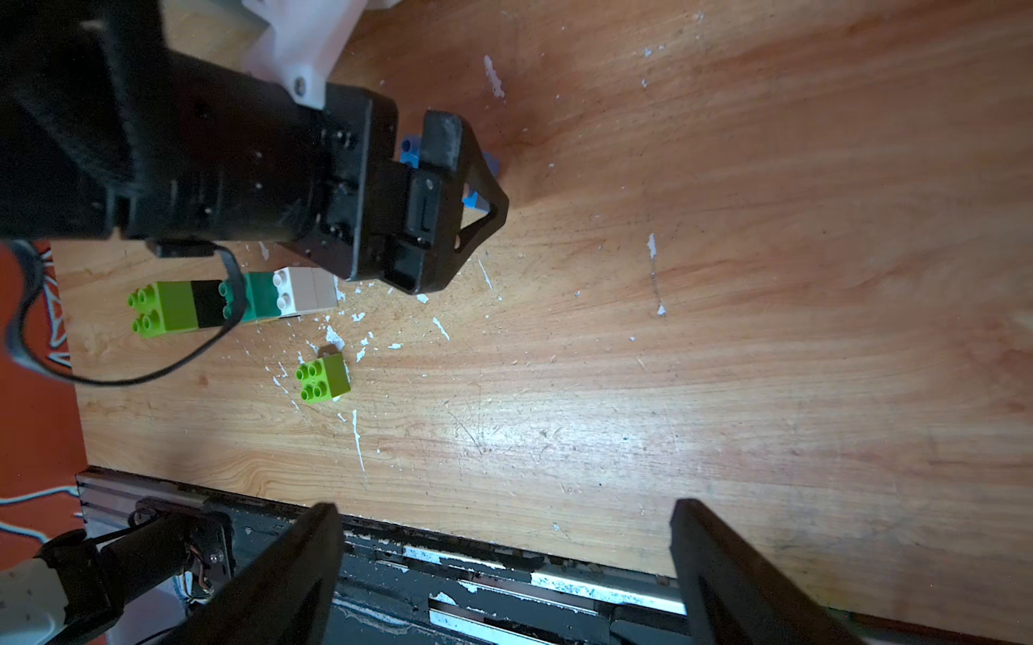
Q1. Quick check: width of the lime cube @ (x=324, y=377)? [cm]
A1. approximately 3.8 centimeters

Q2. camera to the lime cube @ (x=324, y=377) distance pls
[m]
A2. approximately 0.291 meters

